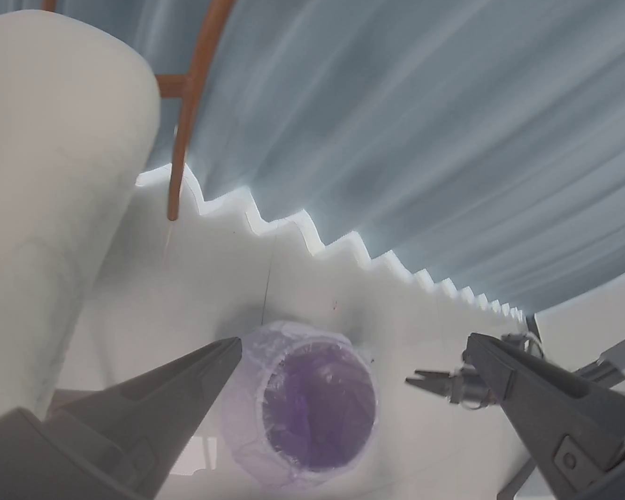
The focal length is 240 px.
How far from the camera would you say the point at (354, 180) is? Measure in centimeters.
Somewhere near 65.0 centimetres.

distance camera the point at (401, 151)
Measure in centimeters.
Roughly 54.3 centimetres.

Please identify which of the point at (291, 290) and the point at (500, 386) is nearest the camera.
The point at (500, 386).

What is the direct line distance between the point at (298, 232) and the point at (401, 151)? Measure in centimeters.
Close to 43.2 centimetres.

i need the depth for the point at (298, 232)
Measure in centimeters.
It's about 82.7 centimetres away.

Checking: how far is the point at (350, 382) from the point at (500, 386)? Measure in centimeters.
Close to 47.4 centimetres.

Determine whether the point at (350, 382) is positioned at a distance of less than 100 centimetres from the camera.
Yes

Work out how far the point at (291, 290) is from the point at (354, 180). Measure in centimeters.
Roughly 36.6 centimetres.

